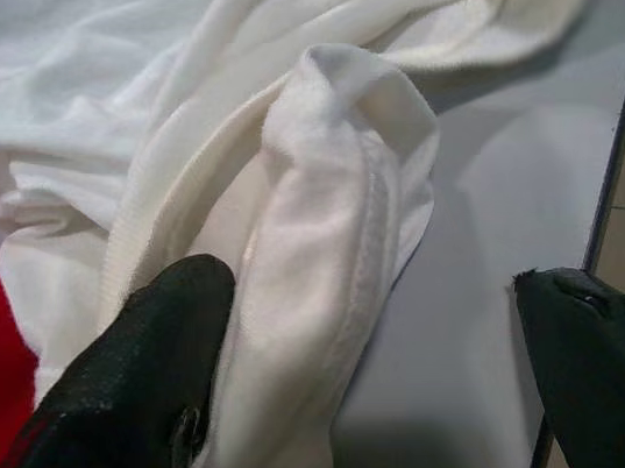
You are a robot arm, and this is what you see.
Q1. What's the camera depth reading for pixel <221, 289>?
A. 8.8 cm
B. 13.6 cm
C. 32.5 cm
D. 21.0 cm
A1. A. 8.8 cm

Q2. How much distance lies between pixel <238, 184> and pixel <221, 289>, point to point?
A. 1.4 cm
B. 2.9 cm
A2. B. 2.9 cm

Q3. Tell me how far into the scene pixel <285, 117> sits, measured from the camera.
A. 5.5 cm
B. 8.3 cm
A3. B. 8.3 cm

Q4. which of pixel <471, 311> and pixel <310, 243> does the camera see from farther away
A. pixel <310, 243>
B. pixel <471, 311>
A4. B. pixel <471, 311>

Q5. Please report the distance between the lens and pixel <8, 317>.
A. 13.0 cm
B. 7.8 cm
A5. A. 13.0 cm

